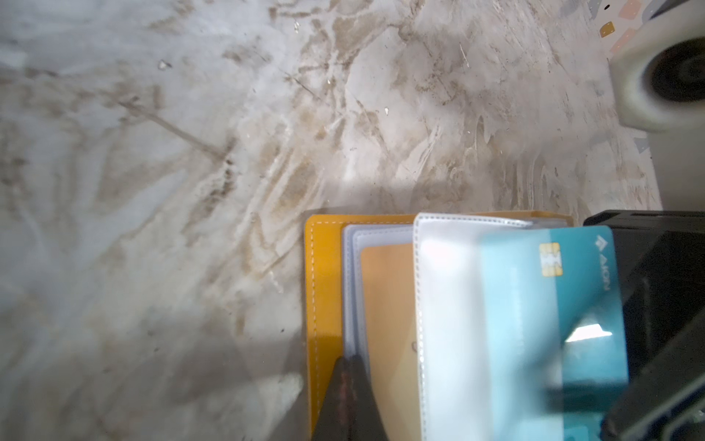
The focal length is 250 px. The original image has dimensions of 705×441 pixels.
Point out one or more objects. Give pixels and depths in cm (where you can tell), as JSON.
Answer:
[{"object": "top clear sleeve", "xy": [446, 305]}, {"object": "teal card", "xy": [553, 305], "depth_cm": 8.7}, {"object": "gold card", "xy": [384, 305]}, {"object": "card holder", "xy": [324, 286], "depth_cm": 10.0}]

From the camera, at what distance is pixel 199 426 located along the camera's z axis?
0.077 metres

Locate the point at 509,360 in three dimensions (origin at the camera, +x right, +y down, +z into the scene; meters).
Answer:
(0.055, 0.040, 0.084)

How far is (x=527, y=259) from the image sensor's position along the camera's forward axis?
0.087 m

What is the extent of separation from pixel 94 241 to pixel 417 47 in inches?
7.61

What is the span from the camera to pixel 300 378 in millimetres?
94

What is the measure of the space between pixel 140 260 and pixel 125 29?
74mm

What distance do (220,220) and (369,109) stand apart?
94 millimetres

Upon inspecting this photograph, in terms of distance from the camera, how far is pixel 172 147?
0.086 metres

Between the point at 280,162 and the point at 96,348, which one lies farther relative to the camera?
the point at 280,162

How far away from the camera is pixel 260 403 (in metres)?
0.086

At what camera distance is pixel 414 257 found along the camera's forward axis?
0.272 ft

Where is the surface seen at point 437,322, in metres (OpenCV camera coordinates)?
(0.029, 0.027, 0.080)

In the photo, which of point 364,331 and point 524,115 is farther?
point 524,115

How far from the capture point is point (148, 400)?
7.2 centimetres

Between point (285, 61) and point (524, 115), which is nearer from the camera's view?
point (285, 61)

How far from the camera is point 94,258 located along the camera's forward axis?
7.2 cm

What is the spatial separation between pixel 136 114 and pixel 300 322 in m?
0.088
